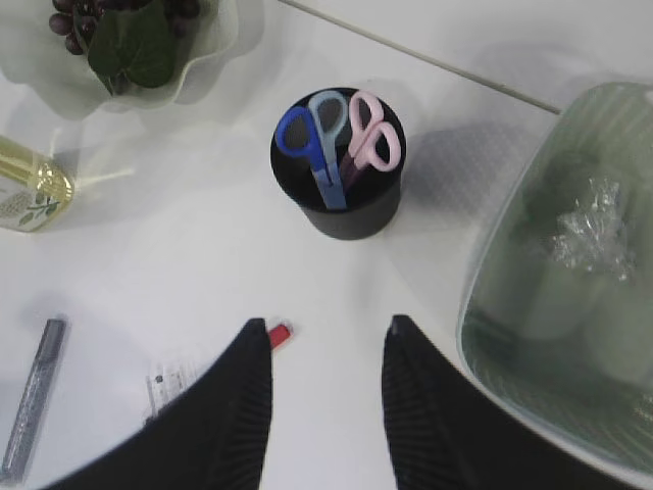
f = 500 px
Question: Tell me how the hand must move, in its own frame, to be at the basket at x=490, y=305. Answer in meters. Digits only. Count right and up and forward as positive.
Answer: +0.125, -0.132, +0.207

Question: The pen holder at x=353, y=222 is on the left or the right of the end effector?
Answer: right

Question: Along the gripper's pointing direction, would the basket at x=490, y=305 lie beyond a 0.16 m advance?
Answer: Yep.

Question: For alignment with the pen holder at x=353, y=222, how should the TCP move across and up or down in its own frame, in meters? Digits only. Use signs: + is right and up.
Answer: +0.023, -0.058

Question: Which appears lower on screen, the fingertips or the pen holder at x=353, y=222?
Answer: The fingertips.

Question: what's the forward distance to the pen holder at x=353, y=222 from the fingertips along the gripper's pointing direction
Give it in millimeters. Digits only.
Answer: 194

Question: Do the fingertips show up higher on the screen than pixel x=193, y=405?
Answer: Yep.

